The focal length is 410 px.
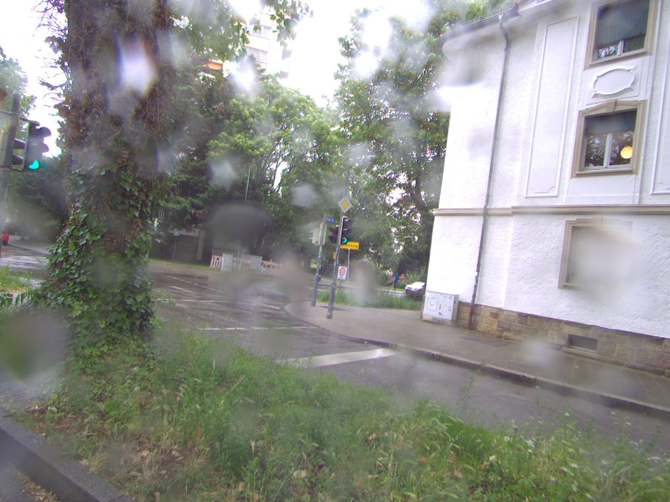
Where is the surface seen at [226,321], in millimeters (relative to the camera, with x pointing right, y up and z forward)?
(-2561, -1612, 9719)

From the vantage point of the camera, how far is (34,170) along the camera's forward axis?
23.2ft

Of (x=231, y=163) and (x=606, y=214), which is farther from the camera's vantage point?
(x=231, y=163)

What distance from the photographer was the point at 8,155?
6.90 metres

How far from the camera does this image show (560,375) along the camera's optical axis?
8182mm

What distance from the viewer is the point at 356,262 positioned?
5504cm

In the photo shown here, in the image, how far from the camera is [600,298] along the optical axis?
10.7 metres

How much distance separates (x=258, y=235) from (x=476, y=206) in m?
29.3

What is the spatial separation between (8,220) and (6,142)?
1.24 m

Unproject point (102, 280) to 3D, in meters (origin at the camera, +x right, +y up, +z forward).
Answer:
(-2.34, -0.29, 4.15)

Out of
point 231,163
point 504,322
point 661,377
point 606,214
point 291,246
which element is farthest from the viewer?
point 291,246

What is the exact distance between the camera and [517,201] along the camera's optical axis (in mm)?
12595

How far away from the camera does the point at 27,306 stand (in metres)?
7.70

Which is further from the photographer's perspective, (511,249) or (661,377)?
(511,249)

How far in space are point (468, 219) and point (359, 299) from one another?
19.7 feet

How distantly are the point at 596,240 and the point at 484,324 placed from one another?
13.0 feet

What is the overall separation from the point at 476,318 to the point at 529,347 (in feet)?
6.91

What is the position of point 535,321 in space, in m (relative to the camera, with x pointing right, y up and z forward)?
(5.71, -1.93, 11.68)

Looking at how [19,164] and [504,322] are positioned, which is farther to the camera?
[504,322]

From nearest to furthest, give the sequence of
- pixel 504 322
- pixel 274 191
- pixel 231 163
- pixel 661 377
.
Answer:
pixel 661 377 → pixel 504 322 → pixel 231 163 → pixel 274 191

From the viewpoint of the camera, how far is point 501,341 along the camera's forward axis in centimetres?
1191

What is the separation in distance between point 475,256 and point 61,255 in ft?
87.5

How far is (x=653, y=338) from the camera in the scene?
9710 millimetres
